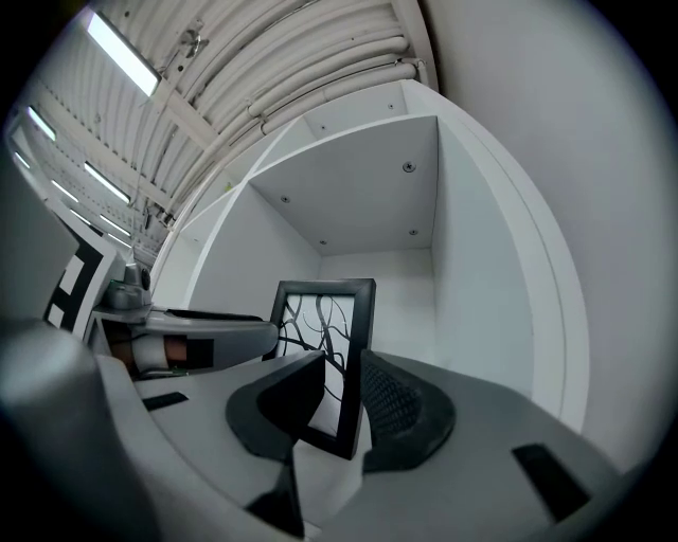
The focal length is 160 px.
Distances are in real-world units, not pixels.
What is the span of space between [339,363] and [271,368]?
0.226 feet

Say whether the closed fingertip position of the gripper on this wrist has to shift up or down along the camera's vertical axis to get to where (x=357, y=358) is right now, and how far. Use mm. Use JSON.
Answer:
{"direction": "down", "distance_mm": 22}

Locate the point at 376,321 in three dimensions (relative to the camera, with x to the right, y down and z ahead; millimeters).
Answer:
(68, 93, 283)

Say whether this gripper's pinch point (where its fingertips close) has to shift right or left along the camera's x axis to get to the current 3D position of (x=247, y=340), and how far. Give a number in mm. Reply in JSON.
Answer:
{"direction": "left", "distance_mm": 60}

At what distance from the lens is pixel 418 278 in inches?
11.11

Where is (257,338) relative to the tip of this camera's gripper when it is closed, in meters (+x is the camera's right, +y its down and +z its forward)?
(-0.056, 0.000, 0.005)

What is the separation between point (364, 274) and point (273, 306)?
0.682ft

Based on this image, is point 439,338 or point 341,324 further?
point 439,338

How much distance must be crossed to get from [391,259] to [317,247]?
0.540 ft

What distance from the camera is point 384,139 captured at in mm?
134

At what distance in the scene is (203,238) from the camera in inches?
15.59

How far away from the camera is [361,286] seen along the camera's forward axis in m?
0.137

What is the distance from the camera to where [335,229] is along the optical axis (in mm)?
290

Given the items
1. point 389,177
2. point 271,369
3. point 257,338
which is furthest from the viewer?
point 389,177

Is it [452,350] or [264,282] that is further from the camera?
[264,282]

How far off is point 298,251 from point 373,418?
0.289m

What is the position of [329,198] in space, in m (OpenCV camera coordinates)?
(-0.014, -0.106, 0.223)

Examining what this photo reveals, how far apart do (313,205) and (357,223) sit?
81 millimetres

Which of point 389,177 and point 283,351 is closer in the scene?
point 283,351

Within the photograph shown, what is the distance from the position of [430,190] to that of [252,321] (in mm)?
246

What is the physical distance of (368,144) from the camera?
0.468 ft

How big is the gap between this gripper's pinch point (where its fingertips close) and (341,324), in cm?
2.9

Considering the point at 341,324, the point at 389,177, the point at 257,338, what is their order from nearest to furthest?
the point at 257,338 → the point at 341,324 → the point at 389,177

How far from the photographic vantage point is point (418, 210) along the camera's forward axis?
214 millimetres

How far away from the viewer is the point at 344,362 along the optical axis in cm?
12.7

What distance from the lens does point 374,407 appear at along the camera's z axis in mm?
79

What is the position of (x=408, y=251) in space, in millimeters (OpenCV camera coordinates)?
(141, -39, 311)
